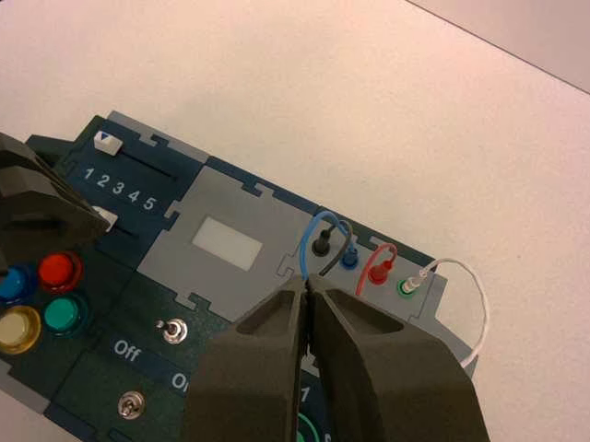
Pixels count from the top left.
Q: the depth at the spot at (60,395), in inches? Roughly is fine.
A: Close to 10in.
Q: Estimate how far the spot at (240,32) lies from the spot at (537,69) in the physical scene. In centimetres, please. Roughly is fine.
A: They're about 36cm apart.
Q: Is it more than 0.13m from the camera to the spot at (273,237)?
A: Yes
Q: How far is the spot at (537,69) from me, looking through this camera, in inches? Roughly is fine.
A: 18in or so.
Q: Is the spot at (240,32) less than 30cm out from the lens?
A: No
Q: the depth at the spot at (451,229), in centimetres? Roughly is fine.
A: Looks like 39cm.
